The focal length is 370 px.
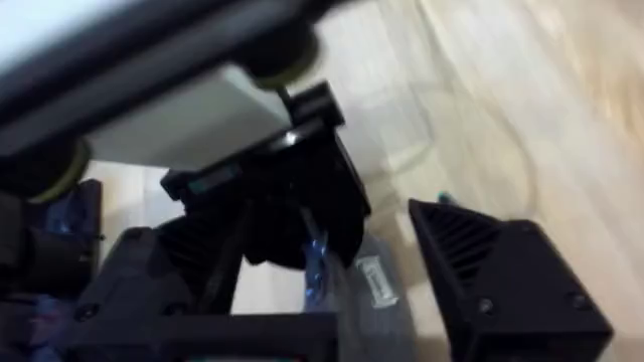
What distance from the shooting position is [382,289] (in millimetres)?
258

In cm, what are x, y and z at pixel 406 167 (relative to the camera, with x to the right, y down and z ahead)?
(7.3, -0.8, 33.9)

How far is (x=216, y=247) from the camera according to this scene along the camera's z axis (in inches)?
5.88

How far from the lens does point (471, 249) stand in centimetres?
13.7

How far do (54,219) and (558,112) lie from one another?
545mm

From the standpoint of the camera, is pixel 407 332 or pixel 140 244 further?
pixel 407 332

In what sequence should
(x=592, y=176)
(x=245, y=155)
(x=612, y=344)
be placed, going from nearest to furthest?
1. (x=245, y=155)
2. (x=612, y=344)
3. (x=592, y=176)

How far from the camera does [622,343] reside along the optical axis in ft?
0.80

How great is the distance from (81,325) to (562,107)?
14.24 inches

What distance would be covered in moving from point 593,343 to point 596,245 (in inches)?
8.30

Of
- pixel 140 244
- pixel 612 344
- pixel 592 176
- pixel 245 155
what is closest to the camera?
pixel 140 244

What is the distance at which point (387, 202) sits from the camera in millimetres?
332

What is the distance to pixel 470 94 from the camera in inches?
13.70

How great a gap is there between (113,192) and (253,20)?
17.62 inches

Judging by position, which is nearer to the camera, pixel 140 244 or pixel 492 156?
pixel 140 244

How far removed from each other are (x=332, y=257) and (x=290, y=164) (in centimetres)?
7.6

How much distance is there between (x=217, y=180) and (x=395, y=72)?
25.5 centimetres

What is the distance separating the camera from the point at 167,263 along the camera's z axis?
0.13 m

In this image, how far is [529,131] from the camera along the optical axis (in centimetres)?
31.8

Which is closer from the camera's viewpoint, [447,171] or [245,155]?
[245,155]

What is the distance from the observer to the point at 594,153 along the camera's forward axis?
29.5 centimetres

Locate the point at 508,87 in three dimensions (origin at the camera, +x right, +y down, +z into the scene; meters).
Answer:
(0.168, -0.081, 0.339)

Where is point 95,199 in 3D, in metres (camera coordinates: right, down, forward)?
(-0.273, 0.028, 0.433)
